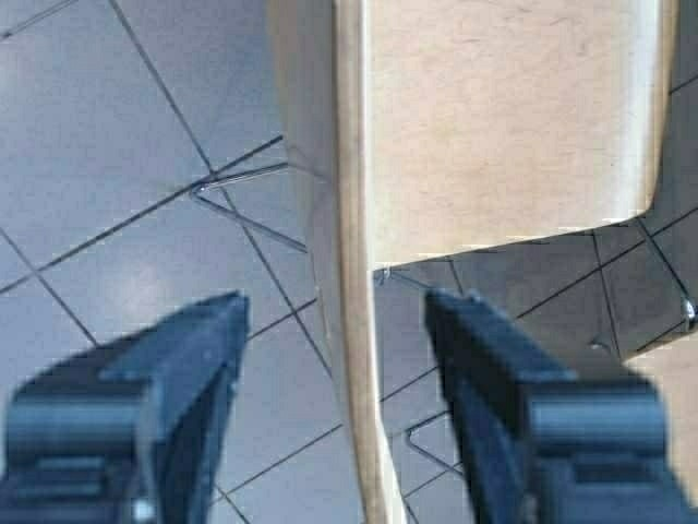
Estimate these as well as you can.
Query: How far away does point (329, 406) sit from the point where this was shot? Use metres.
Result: approximately 1.254 m
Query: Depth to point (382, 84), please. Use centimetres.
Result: approximately 66.1 cm
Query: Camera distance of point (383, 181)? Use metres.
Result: approximately 0.712 m
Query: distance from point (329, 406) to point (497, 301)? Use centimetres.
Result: approximately 35.2 cm
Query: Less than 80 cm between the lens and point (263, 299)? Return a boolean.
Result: false
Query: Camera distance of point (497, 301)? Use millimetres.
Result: approximately 1295 mm
